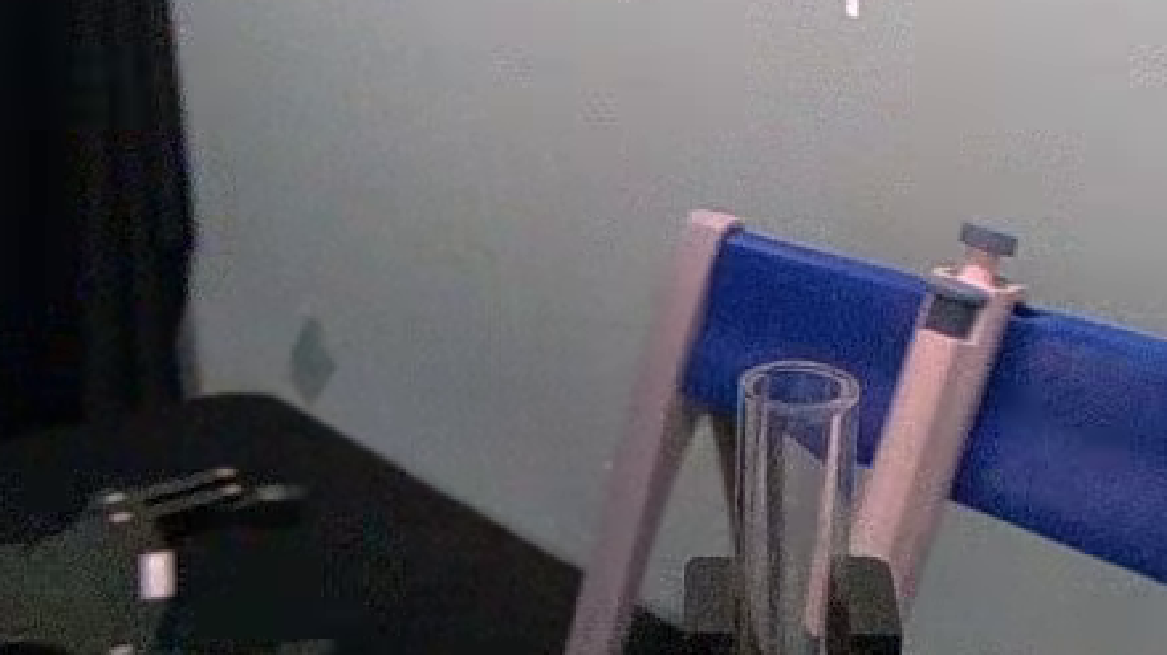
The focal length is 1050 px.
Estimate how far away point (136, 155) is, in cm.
91.4
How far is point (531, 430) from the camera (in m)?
0.69
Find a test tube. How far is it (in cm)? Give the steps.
Position in the image: (794, 476)
Endpoints: (738, 579), (833, 582)
Span in the image = √((833 - 738)² + (582 - 579)²) = 95 px
Physical span ≈ 1.3 cm
Distance from the camera = focal length × physical span / span in the image = 1050 × 1.3 / 95 = 14.4 cm
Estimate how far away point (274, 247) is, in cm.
86.9
